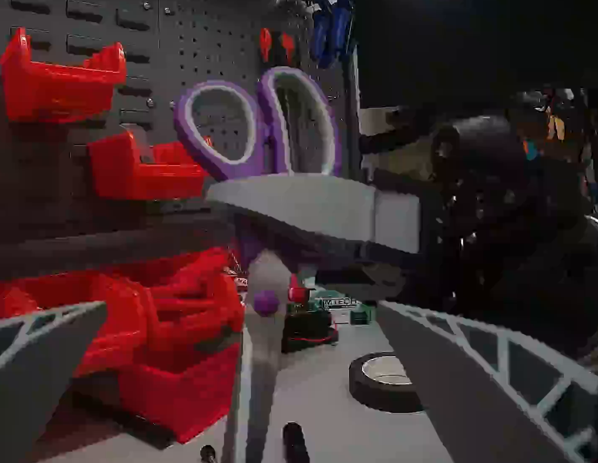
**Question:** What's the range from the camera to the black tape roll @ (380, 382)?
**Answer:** ~0.481 m.

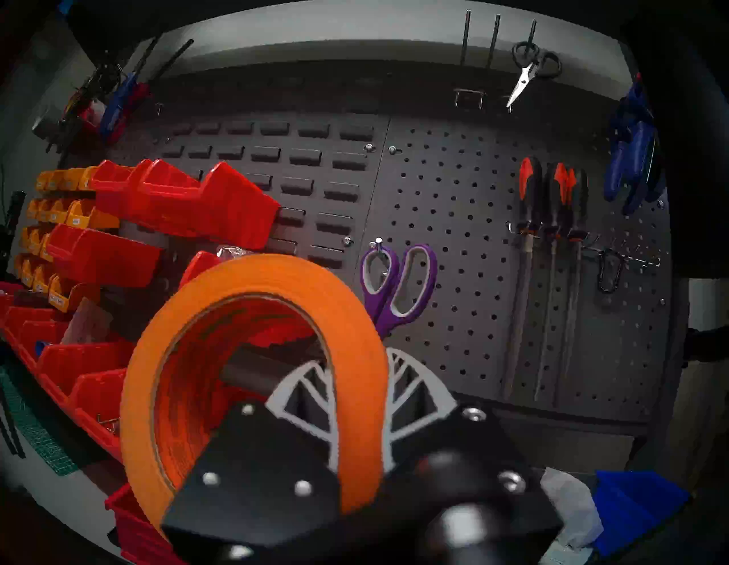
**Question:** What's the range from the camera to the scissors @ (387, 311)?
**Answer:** ~0.248 m.

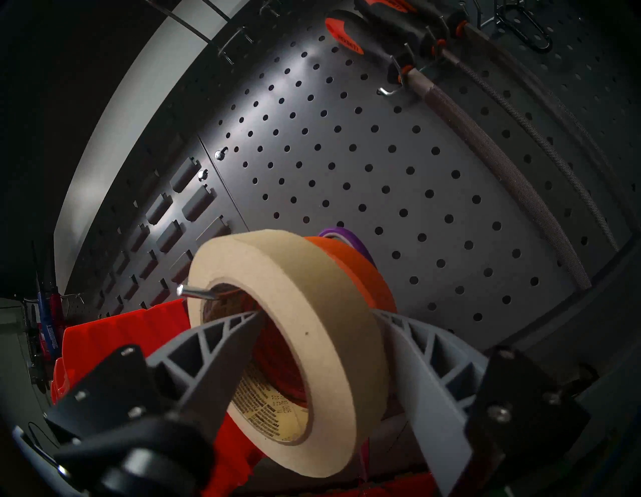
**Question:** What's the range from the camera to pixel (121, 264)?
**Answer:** ~0.384 m.

